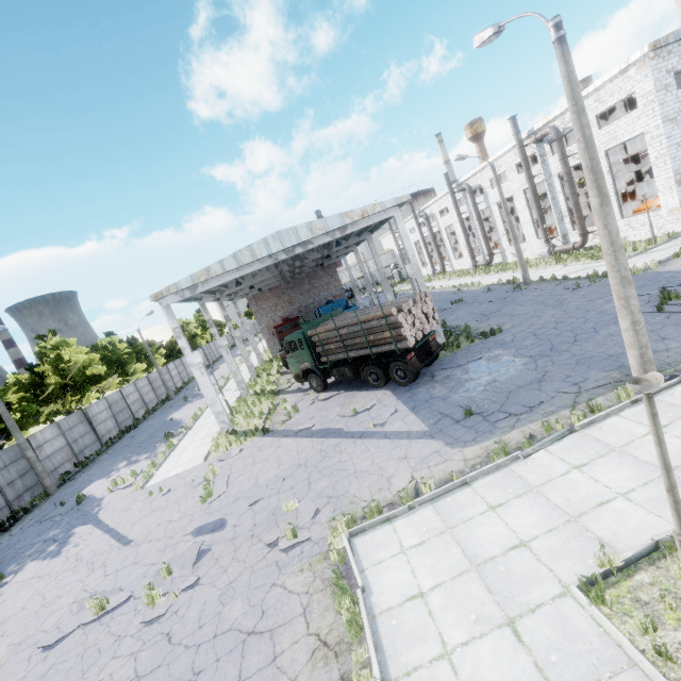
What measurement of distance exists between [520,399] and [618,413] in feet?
8.44

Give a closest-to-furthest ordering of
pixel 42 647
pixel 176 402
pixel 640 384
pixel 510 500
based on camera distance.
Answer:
pixel 640 384 → pixel 510 500 → pixel 42 647 → pixel 176 402

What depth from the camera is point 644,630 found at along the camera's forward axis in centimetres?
423

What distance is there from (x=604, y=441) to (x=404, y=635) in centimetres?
587

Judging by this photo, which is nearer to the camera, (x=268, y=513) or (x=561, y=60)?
(x=561, y=60)

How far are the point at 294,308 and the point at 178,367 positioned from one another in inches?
886

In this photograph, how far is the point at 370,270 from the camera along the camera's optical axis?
7750cm

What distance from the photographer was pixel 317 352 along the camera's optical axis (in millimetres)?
18188

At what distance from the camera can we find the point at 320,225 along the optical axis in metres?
17.5

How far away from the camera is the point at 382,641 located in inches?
212

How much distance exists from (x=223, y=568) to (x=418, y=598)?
5.13 metres

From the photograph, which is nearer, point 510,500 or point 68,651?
point 510,500

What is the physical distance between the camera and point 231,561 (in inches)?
338

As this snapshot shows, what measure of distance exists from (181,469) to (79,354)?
27150 millimetres

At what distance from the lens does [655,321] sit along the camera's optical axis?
39.2 feet

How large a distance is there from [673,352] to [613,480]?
589cm

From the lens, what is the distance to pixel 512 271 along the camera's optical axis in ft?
106

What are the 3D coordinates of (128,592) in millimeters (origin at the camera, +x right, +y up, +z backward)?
(-5582, -6617, -8953)

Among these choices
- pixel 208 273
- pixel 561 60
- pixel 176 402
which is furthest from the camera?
pixel 176 402

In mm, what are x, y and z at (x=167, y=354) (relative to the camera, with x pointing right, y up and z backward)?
(-29945, -2488, -58969)

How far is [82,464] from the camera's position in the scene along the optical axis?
24375 millimetres

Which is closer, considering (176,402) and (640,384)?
(640,384)

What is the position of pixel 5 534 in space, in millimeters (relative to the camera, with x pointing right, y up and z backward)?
(-16923, -9820, -17219)
